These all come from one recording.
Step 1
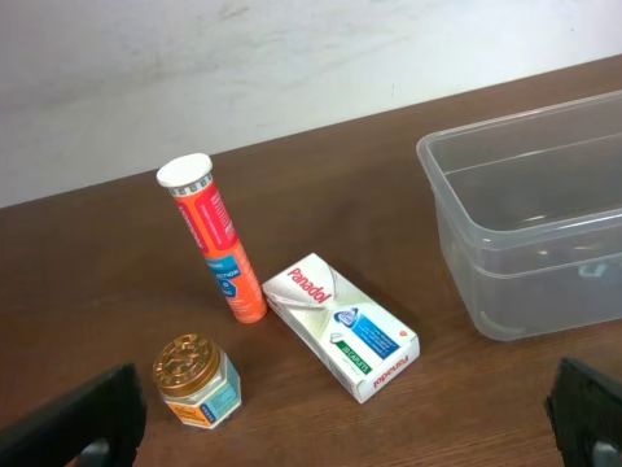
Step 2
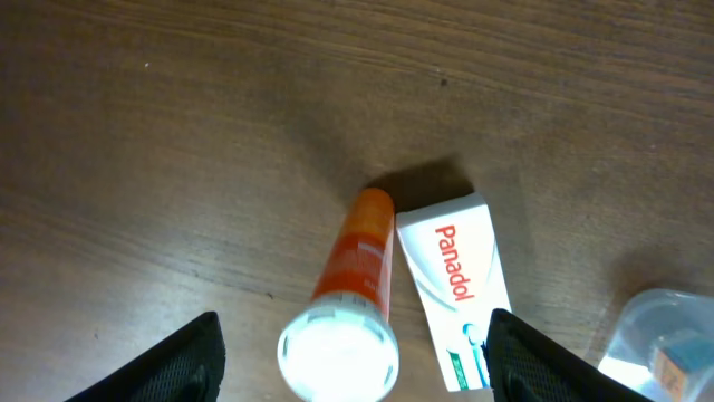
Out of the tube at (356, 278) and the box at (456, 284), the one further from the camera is the box.
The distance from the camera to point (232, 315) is 10.5 inches.
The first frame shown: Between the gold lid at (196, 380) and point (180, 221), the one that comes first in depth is the gold lid at (196, 380).
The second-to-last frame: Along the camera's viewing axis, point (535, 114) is 11.2 inches out.
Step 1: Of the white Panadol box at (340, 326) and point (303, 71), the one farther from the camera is point (303, 71).
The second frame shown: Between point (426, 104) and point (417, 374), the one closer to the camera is point (426, 104).
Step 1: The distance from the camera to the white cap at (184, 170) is 10.5 inches.
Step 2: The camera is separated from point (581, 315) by 9.2 inches.
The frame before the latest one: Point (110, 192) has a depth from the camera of 23.3 inches.
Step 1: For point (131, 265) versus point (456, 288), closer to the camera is point (456, 288).
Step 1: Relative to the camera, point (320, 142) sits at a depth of 22.4 inches.
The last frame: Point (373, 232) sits 6.2 inches from the camera.
